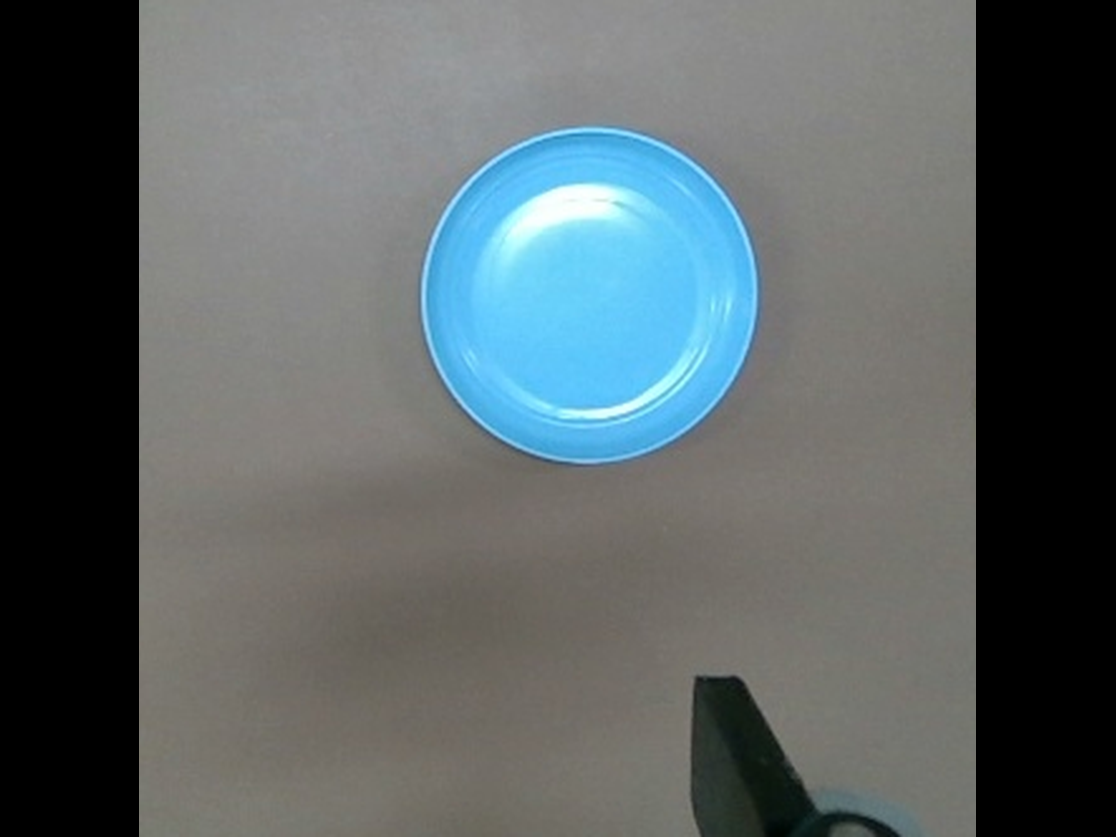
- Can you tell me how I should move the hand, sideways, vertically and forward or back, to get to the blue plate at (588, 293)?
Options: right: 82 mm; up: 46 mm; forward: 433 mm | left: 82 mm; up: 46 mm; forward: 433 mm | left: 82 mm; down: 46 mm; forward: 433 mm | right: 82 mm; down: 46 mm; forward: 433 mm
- right: 82 mm; up: 46 mm; forward: 433 mm
